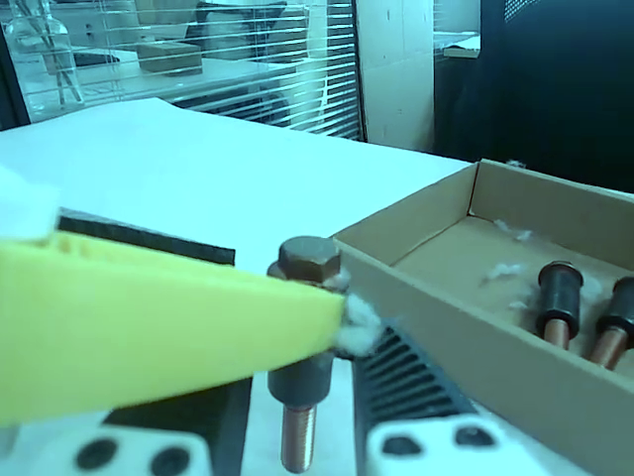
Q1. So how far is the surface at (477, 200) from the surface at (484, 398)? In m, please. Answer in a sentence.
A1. Going straight from the surface at (477, 200) to the surface at (484, 398) covers 0.17 m.

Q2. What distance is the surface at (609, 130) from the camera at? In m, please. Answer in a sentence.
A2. The z-distance from the camera to the surface at (609, 130) is 0.52 m.

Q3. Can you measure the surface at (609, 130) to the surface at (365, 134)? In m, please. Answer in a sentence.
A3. As the crow flies, the surface at (609, 130) to the surface at (365, 134) is 0.82 m.

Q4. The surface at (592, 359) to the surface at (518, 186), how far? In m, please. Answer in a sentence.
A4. The surface at (592, 359) and the surface at (518, 186) are 0.13 m apart.

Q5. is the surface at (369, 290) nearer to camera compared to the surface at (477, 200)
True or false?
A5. True.

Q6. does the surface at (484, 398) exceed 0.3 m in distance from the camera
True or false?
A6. False.

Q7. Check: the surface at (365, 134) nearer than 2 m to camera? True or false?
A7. True.

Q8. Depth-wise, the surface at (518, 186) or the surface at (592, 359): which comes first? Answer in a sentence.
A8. When the surface at (518, 186) and the surface at (592, 359) are compared by distance to the camera, the closer is the surface at (592, 359).

